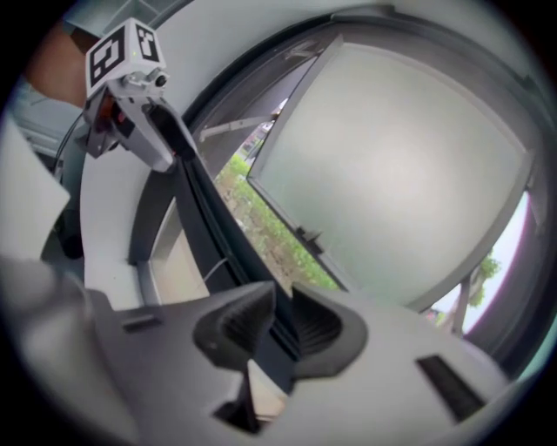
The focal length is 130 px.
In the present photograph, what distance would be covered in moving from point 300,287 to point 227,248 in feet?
0.361

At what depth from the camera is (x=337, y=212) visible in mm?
391

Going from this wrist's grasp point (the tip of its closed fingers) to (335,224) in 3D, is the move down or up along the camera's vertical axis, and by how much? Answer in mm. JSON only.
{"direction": "up", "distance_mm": 37}

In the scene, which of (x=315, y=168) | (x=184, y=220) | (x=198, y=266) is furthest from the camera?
(x=315, y=168)

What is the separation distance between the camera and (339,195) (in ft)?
1.252

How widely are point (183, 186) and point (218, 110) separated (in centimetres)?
26.3

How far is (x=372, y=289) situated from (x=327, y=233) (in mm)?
237

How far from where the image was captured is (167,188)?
1.313 ft

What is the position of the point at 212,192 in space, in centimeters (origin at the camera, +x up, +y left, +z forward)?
(4.3, 10.7, 19.3)

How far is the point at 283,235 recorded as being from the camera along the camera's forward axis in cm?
169.7

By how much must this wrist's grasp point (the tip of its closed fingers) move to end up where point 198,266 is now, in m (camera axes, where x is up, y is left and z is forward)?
(-0.028, 0.133, 0.092)

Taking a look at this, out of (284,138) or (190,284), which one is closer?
(284,138)

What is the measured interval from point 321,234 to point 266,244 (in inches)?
58.40

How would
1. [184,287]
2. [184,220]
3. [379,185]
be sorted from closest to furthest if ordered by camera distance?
1. [184,220]
2. [379,185]
3. [184,287]

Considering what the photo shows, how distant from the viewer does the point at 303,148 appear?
17.40 inches

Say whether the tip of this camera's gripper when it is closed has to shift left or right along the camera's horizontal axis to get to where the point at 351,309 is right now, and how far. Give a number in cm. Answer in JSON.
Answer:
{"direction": "right", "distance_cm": 4.4}

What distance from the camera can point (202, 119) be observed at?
294 mm

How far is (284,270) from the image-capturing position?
166.7 cm

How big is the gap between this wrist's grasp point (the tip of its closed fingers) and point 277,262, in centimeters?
172.2

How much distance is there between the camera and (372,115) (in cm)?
27.9

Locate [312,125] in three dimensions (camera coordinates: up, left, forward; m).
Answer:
(0.339, -0.117, 0.406)

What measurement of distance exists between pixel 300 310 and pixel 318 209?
37.5cm

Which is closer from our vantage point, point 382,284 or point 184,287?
point 382,284

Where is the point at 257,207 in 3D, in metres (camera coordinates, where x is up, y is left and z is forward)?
(0.171, 0.338, 1.904)

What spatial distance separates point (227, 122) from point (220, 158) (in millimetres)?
166

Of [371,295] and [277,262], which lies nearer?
[371,295]

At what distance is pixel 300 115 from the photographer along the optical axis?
1.408 ft
